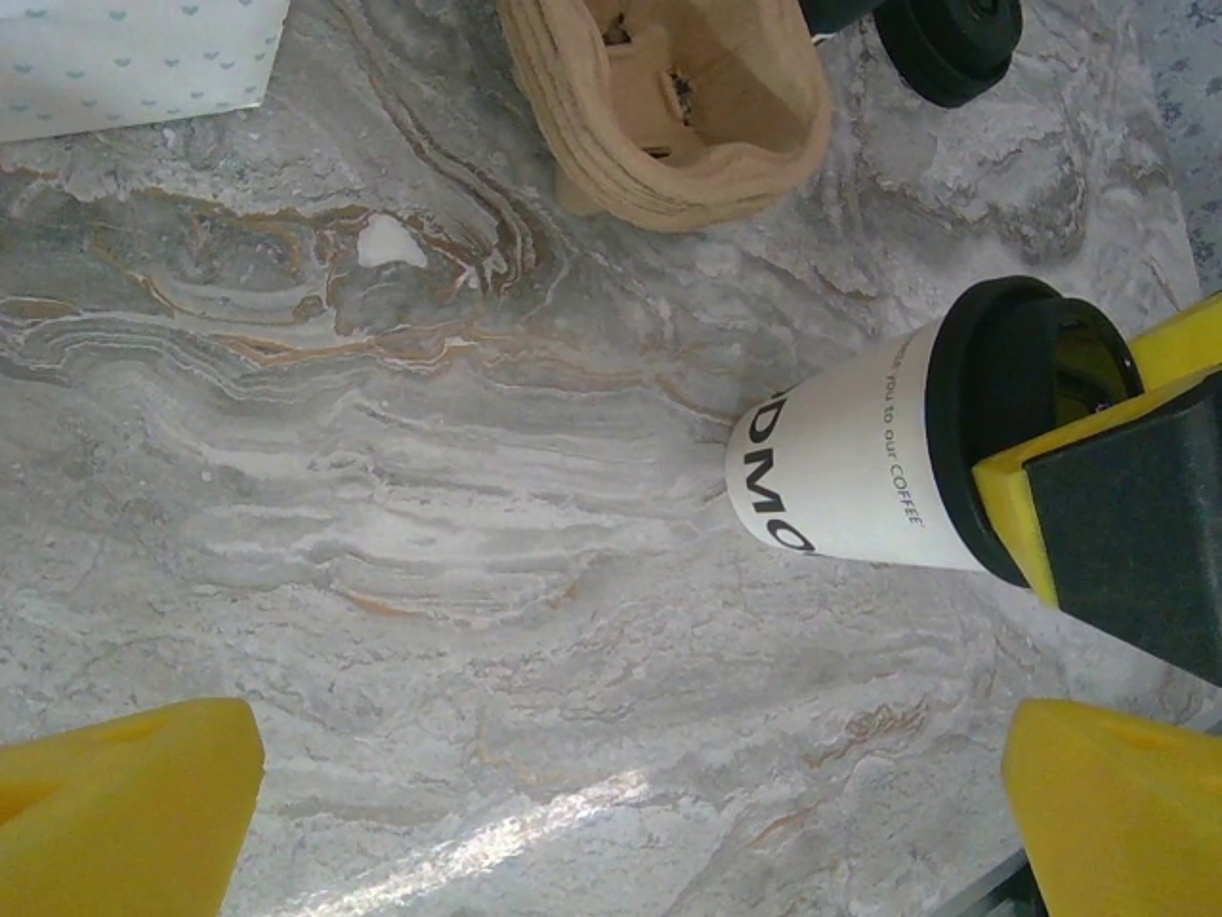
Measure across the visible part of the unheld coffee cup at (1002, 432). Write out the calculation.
Physical size ≈ 12.1 cm
Endpoints: (791, 549), (1132, 361)
Apparent size = sqrt((1132 - 791)^2 + (549 - 361)^2) = 389 px
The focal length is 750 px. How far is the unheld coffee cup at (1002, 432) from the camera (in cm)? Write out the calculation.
Depth = focal length * physical size / apparent size = 750 * 12.1 / 389 = 23.3 cm
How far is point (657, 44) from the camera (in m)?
0.276
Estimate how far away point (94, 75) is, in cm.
17.6
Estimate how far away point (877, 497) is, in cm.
22.1
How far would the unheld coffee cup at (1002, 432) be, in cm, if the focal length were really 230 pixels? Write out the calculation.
Depth = focal length * physical size / apparent size = 230 * 12.1 / 389 = 7.2 cm
